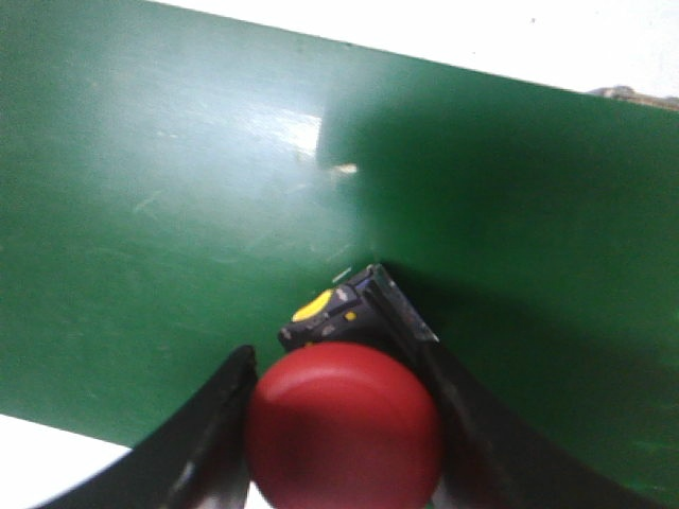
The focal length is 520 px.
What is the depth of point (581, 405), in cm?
17.1
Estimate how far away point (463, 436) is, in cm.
8.2
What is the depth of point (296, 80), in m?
0.161
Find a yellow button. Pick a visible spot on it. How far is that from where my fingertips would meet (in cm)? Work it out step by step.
Where the fingertips would meet: pixel (349, 385), depth ≈ 11.7 cm
Yellow button: pixel (319, 302), depth ≈ 13.1 cm
Forward = object depth − fingertip depth = 13.1 − 11.7 = 1.4 cm
Right of the fingertips ≈ -0.7 cm
Down from the fingertips ≈ -1.7 cm
Straight-line distance = √(forward² + right² + down²) = √(1.4² + (-0.7)² + (-1.7)²) = 2.3 cm
